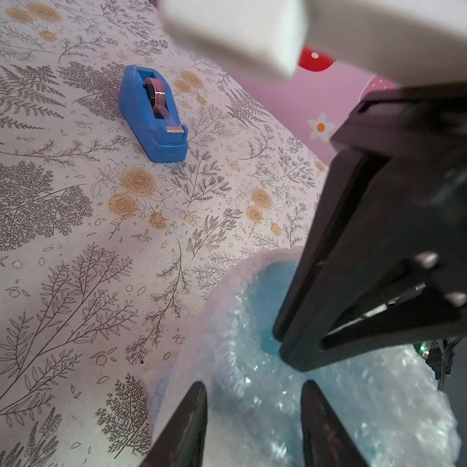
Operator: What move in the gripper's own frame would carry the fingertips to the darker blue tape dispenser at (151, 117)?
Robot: 4.9 in to the left, then 2.7 in up, then 10.7 in forward
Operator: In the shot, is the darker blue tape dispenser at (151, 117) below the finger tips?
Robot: no
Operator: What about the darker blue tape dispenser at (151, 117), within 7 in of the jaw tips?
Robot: no
